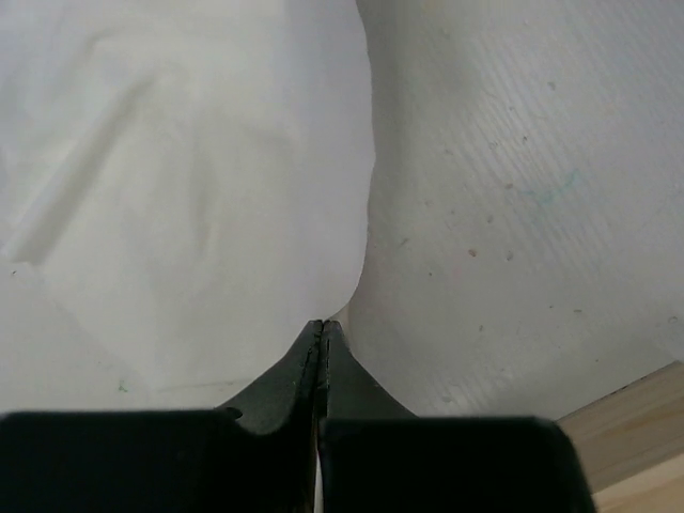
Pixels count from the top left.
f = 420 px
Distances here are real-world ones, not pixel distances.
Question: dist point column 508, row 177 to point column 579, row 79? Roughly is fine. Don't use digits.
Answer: five centimetres

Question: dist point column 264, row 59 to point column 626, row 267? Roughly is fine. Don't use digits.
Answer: eighteen centimetres

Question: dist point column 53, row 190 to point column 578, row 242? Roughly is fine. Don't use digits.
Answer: twenty-five centimetres

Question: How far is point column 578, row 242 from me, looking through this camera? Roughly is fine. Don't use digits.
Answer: seventeen centimetres

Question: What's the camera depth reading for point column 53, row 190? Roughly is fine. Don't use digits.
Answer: twenty-one centimetres

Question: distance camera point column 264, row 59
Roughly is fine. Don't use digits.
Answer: nineteen centimetres

